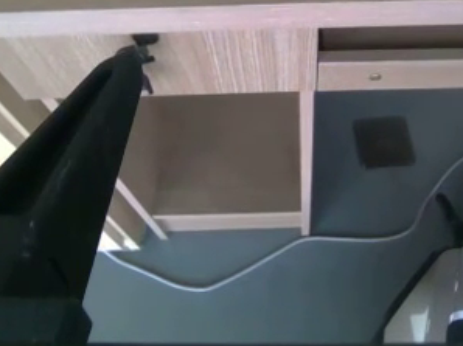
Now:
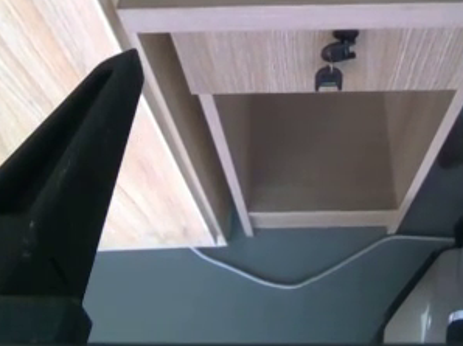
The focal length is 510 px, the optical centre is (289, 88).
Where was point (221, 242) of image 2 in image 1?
[132, 246]
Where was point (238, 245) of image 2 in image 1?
[151, 249]
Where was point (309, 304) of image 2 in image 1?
[218, 307]
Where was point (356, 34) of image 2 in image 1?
[157, 38]
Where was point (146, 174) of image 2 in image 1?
hidden
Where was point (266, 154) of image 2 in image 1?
[176, 157]
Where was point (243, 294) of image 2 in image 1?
[152, 296]
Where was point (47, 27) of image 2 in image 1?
out of view
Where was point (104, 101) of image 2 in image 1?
on the gripper
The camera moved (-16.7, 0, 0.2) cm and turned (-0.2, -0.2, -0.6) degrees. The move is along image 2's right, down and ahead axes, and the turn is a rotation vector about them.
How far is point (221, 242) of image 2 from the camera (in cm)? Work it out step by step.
Same point in image 1: (132, 246)
Lens distortion: small
Without the rotation = (132, 246) rotated by (0.2, 0.2, 0.6) degrees = (132, 242)
Parallax in x = 132 - 221 = -89 px
Pixels from centre = 132 - 289 = -157 px
Depth = (focal length · move right - pixels from centre · move ahead) / parallax = (510 · (-16.7) - (-157) · 0.2) / (-89) = (-8517 - (-31.4)) / (-89) = -8485.6 / (-89) = 95.3 cm
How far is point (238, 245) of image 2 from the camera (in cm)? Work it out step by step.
Same point in image 1: (151, 249)
Lens distortion: small
Without the rotation = (151, 249) rotated by (0.2, 0.2, 0.6) degrees = (151, 245)
Parallax in x = 151 - 238 = -87 px
Pixels from centre = 151 - 289 = -138 px
Depth = (focal length · move right - pixels from centre · move ahead) / parallax = (510 · (-16.7) - (-138) · 0.2) / (-87) = (-8517 - (-27.6)) / (-87) = -8489.4 / (-87) = 97.6 cm
